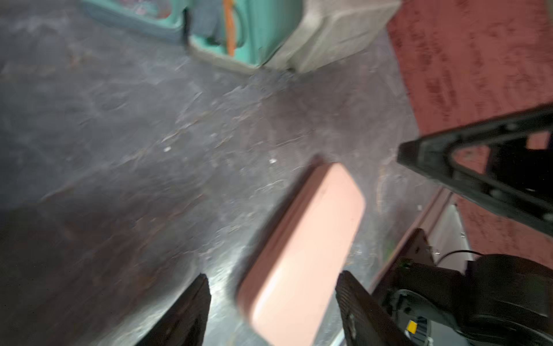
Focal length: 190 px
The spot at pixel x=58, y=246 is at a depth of 111 mm.
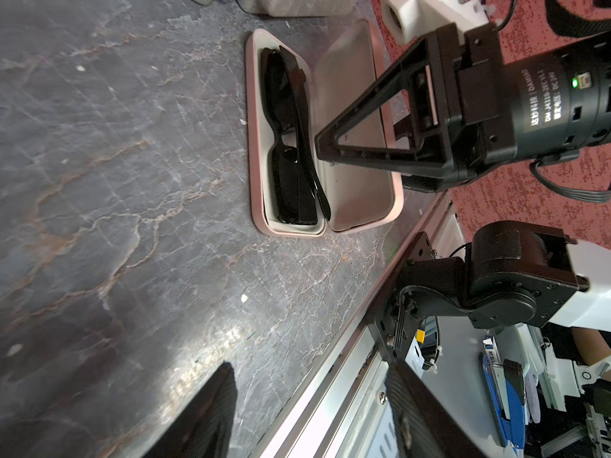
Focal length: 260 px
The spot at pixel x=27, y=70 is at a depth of 123 mm.
